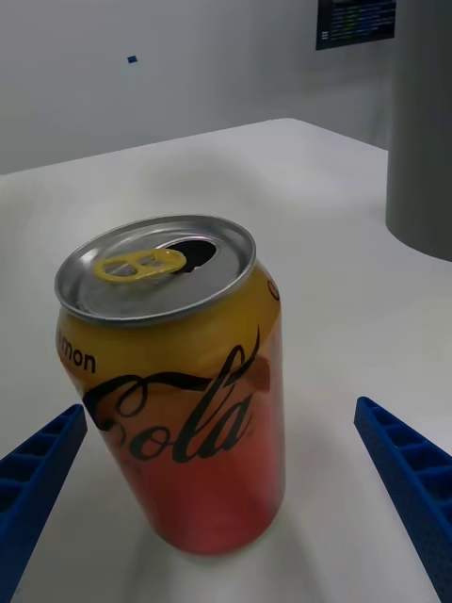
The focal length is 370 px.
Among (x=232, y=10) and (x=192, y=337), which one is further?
(x=232, y=10)

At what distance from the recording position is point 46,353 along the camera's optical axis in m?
0.255

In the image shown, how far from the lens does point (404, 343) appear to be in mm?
232

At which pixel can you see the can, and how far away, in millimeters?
[175,378], 86 millimeters

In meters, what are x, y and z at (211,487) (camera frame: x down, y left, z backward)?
(0.057, 0.003, -0.114)

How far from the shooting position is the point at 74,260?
105mm

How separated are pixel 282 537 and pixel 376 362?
0.116 meters

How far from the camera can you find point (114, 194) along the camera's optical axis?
52.1cm

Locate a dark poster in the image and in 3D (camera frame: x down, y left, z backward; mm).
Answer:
(355, 24), at (-897, -425, -1168)

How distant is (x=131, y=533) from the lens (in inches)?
6.12

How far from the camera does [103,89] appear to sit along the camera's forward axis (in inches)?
48.37

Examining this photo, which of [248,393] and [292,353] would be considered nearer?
[248,393]

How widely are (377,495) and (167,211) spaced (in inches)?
14.84

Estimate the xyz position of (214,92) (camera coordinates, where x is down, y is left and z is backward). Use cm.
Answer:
(-77.3, 2.9, -134.1)

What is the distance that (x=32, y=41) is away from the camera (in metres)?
1.105

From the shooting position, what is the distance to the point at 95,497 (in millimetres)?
169

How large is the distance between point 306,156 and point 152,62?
0.962 meters

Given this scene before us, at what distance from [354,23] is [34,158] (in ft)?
3.775

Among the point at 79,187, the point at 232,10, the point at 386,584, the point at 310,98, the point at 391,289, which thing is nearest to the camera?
the point at 386,584
